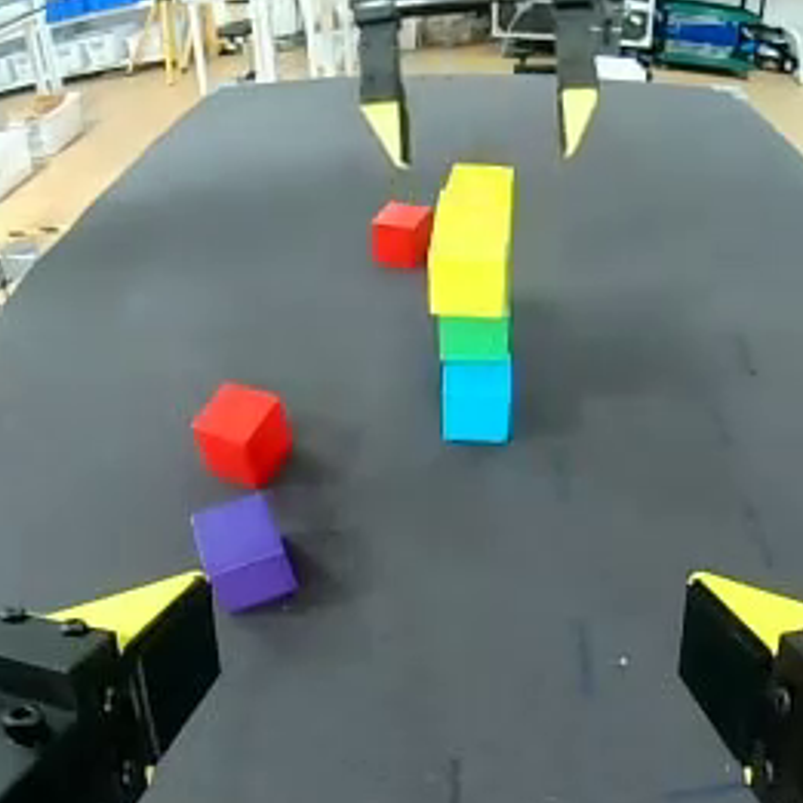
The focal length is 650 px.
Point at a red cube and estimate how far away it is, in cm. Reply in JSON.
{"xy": [244, 432], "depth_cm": 25.6}
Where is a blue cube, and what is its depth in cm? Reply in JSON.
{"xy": [475, 407], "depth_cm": 28.9}
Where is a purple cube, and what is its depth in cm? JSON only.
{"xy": [238, 533], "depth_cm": 21.7}
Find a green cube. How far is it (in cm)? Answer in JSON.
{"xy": [469, 339], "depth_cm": 27.9}
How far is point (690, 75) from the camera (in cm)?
350.2
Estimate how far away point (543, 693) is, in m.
0.203
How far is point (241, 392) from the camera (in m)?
0.276
